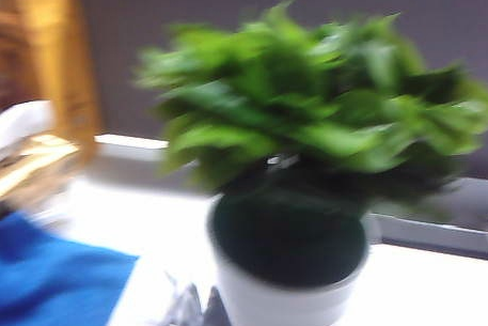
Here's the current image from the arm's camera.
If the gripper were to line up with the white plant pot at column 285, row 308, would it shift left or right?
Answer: right
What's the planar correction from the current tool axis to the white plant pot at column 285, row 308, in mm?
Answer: 38 right; 248 down
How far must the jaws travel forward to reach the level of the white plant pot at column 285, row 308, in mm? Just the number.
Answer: 200
